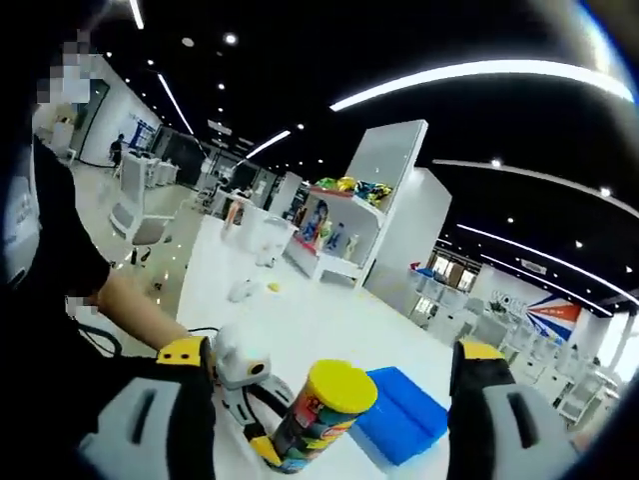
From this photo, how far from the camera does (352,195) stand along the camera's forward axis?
1.183 metres

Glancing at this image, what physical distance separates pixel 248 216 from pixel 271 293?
61.7cm

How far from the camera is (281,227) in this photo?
1.175 m

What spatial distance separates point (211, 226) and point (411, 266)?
2513mm

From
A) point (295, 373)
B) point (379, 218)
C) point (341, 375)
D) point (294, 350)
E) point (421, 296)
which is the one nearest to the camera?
point (341, 375)

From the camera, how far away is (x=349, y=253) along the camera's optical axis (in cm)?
138.7

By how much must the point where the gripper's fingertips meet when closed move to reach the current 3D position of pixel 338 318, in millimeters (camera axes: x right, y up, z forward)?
(24, -261, 695)

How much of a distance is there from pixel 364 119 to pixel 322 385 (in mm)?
3577

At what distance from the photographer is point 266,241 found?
45.49 inches

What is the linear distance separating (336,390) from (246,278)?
0.735m

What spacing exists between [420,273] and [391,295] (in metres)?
0.611

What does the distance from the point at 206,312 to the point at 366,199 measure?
1.106 m

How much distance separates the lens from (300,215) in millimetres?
1619

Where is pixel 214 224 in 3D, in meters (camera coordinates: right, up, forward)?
(-0.849, 0.122, 1.373)

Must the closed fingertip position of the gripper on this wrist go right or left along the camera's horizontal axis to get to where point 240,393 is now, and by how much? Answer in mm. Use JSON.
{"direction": "left", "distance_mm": 137}

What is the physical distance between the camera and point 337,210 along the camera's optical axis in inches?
63.77

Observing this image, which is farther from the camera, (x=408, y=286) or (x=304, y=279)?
(x=408, y=286)

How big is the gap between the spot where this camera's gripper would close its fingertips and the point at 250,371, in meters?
0.187

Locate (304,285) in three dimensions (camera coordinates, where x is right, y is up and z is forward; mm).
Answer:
(-132, -224, 1045)

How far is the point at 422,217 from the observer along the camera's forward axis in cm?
313.8

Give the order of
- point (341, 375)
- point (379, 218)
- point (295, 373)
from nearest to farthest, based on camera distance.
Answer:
point (341, 375), point (295, 373), point (379, 218)

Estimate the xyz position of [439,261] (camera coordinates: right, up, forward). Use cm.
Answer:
(353.9, -65.6, 615.1)

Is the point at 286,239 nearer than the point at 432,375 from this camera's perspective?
No

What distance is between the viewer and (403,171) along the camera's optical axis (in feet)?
4.329

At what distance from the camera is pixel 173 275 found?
1763 mm

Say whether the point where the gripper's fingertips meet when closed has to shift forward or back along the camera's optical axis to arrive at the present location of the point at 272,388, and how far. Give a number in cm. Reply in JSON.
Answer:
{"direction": "forward", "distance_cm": 12.0}

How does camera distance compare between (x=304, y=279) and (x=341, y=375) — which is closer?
(x=341, y=375)
